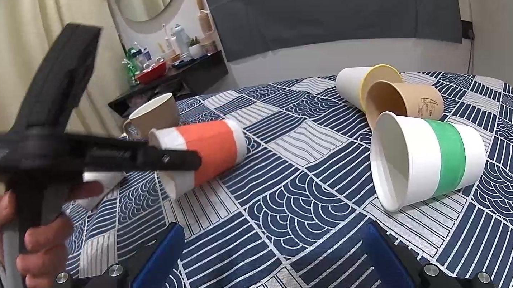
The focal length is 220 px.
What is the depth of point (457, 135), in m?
0.120
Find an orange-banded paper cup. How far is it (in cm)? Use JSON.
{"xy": [218, 141], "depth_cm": 21.8}
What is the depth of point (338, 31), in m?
0.791
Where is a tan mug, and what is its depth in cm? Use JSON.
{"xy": [160, 113], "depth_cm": 36.1}
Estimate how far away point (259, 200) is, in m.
0.205
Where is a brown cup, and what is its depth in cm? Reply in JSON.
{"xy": [413, 100], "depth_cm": 18.1}
